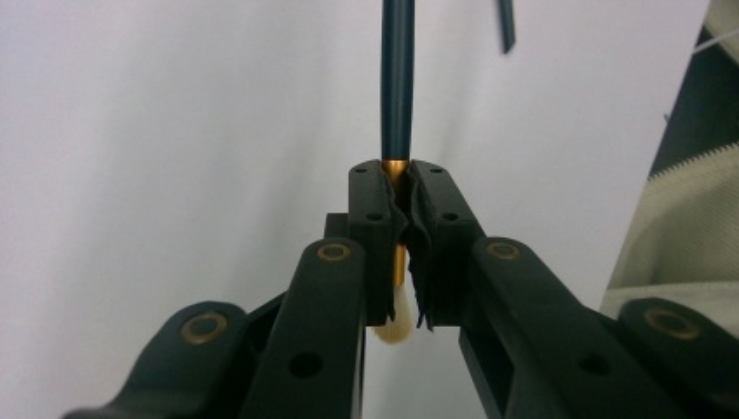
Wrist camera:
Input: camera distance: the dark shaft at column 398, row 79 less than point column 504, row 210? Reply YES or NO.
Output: YES
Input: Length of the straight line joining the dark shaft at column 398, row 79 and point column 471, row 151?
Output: 9.6 centimetres
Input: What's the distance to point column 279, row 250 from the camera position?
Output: 16.9 centimetres
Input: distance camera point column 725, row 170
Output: 20.3 centimetres
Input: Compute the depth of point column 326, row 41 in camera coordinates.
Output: 16.6 centimetres
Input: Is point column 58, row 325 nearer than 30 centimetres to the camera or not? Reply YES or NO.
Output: YES
